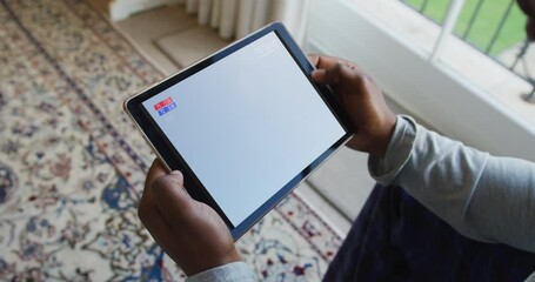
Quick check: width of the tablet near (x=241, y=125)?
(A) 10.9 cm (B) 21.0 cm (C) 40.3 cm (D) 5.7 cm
B
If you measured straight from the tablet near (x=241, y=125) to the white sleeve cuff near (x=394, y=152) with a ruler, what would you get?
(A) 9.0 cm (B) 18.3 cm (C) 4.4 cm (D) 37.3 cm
B
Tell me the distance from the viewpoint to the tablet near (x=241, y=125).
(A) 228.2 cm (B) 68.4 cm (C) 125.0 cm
B
